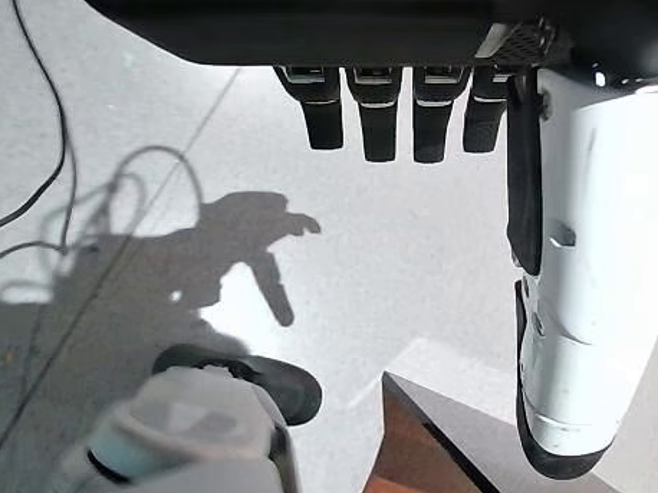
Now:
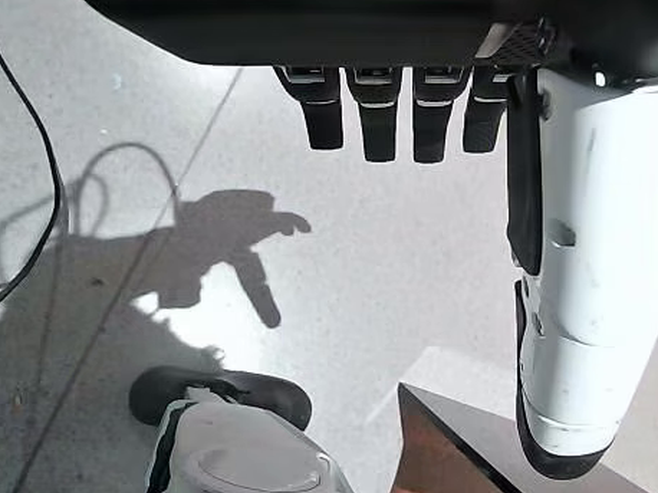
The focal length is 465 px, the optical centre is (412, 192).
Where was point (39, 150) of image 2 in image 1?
[49, 119]
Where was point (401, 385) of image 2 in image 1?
[385, 374]
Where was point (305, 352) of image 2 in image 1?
[292, 334]
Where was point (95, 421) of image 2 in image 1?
[82, 383]
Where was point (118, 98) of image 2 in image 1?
[127, 76]
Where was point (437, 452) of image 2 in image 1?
[417, 443]
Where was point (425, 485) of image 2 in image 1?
[404, 475]
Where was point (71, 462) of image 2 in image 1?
[55, 420]
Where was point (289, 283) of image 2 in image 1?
[281, 265]
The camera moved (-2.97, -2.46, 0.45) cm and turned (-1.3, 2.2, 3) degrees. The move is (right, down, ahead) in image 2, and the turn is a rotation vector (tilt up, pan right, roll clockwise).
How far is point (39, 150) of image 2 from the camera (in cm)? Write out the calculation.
Same point in image 1: (49, 119)
Lens distortion: small
Without the rotation = (49, 119) rotated by (1.3, -2.2, -3) degrees = (14, 126)
Shift in x = 14 - 39 = -25 px
Pixels from centre = 14 - 412 = -398 px
Depth = (focal length * move right - pixels from centre * move ahead) / shift = (465 * (-2.97) - (-398) * 0.45) / (-25) = (-1381.05 - (-179.1)) / (-25) = -1201.95 / (-25) = 48.1 cm
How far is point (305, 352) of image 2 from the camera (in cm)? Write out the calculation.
Same point in image 1: (292, 334)
Lens distortion: small
Without the rotation = (292, 334) rotated by (1.3, -2.2, -3) degrees = (281, 331)
Shift in x = 281 - 305 = -24 px
Pixels from centre = 281 - 412 = -131 px
Depth = (focal length * move right - pixels from centre * move ahead) / shift = (465 * (-2.97) - (-131) * 0.45) / (-24) = (-1381.05 - (-58.95)) / (-24) = -1322.1 / (-24) = 55.1 cm
